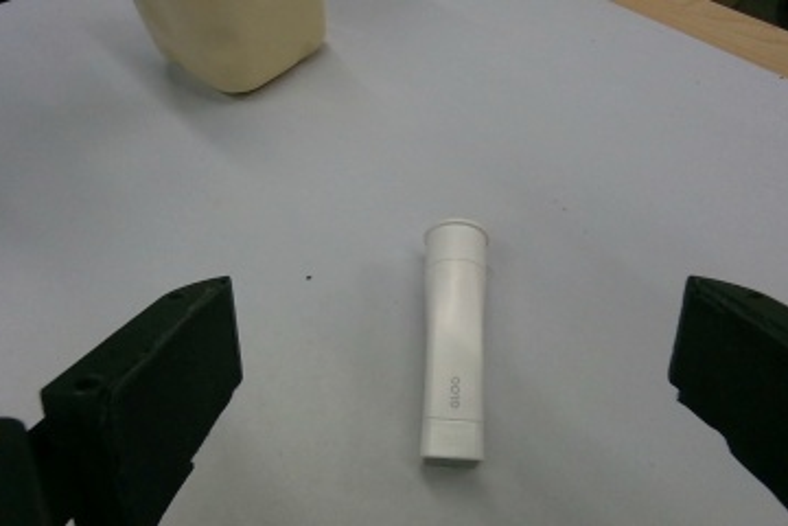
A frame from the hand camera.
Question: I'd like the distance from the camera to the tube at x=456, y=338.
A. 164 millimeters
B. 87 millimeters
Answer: A

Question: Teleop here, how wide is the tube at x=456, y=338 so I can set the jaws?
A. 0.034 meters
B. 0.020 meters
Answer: B

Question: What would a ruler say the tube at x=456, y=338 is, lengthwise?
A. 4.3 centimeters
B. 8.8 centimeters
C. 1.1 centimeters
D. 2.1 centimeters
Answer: B

